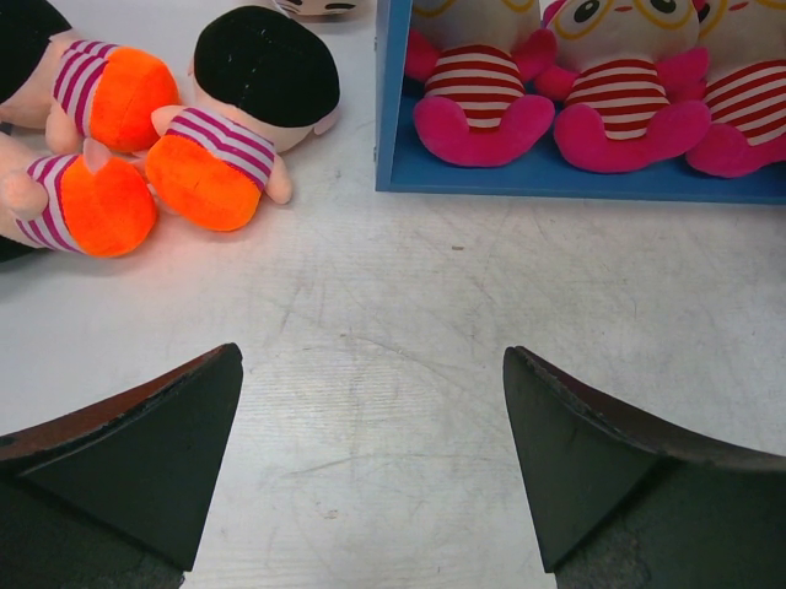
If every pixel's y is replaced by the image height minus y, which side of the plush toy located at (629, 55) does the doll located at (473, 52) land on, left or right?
left

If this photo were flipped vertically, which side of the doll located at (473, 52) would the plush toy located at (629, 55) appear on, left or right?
right

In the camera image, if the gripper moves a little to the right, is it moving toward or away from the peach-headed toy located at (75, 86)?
away from

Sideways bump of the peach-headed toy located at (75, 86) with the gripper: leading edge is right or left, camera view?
left

